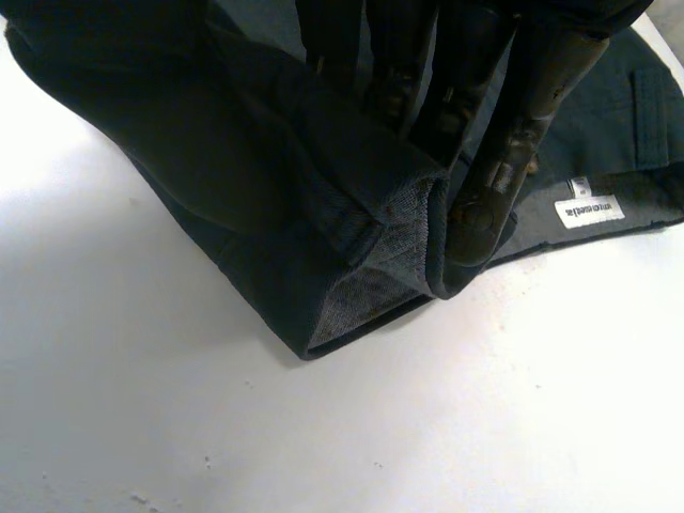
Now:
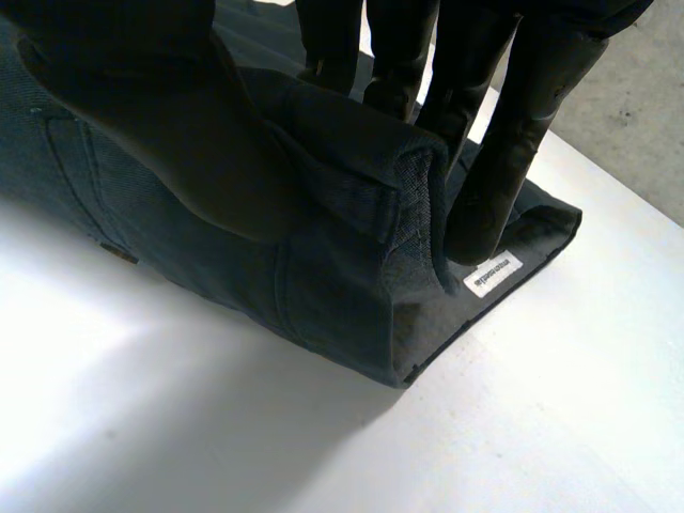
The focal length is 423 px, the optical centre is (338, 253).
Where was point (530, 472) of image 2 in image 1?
[565, 417]
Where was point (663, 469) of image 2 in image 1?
out of view
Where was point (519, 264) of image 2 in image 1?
[621, 215]
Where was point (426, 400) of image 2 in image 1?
[479, 304]
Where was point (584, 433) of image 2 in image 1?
[634, 402]
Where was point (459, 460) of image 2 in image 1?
[495, 375]
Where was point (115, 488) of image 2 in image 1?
[125, 259]
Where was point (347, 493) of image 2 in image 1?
[368, 360]
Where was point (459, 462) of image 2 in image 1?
[494, 377]
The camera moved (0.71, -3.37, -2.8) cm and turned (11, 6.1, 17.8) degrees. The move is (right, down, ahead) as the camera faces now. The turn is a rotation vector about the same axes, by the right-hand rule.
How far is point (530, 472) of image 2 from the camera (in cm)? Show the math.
In image 1: (565, 417)
Lens distortion: small
Corrected for the turn = (565, 417) rotated by (-11, -6.1, -17.8) degrees = (577, 429)
Shift in x = 577 - 530 = 47 px
Pixels from centre = 577 - 338 = 239 px
Depth = (focal length · move right - pixels from centre · move ahead) / shift = (423 · 0.71 - 239 · (-2.8)) / 47 = (300.33 - (-669.2)) / 47 = 969.53 / 47 = 20.6 cm
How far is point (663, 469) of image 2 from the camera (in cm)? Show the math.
In image 1: out of view, so can't triangulate
Estimated depth ≈ 24.0 cm
